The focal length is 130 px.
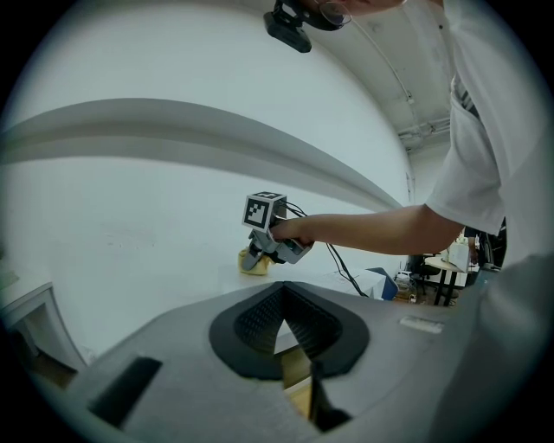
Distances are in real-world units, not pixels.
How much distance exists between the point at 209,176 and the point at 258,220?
1.204 ft

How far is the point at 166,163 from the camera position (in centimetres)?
38.9

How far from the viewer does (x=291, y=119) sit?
49.0 centimetres

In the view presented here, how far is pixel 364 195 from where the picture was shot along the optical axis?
1.044 metres

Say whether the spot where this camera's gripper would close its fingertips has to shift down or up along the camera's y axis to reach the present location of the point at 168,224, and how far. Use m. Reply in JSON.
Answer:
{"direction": "up", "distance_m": 0.039}

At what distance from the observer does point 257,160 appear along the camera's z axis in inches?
22.34

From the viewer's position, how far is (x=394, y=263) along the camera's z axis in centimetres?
153.0

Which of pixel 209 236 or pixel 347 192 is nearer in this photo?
pixel 209 236

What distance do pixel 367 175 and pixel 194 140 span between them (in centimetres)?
107.3

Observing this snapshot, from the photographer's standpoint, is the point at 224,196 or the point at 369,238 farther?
the point at 224,196

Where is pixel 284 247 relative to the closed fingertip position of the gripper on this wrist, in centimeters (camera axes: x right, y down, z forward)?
(0.4, 0.4, 15.8)

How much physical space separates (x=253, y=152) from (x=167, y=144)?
369 mm

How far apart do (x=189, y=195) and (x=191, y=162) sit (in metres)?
0.138

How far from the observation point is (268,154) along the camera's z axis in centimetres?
59.5

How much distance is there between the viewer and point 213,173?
0.479 m

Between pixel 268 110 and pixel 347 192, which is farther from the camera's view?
pixel 347 192

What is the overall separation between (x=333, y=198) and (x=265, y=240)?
0.707 meters

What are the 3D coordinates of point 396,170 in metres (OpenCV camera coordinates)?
(1.581, -0.671, 1.346)

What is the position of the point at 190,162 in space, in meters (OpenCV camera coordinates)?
(-0.348, -0.230, 0.432)

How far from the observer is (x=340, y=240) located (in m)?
0.239

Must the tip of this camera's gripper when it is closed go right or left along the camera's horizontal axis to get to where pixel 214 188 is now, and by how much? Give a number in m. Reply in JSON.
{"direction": "left", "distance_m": 0.263}

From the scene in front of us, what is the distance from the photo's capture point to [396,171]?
137.4cm

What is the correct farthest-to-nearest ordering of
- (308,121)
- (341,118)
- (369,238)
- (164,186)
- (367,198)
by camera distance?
(367,198) > (341,118) > (308,121) > (164,186) > (369,238)

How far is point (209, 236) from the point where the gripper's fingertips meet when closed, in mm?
452

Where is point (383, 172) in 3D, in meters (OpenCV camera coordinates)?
(1.021, -0.470, 1.037)

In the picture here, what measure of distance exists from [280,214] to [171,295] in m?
0.520

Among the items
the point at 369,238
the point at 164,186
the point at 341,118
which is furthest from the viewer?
the point at 341,118
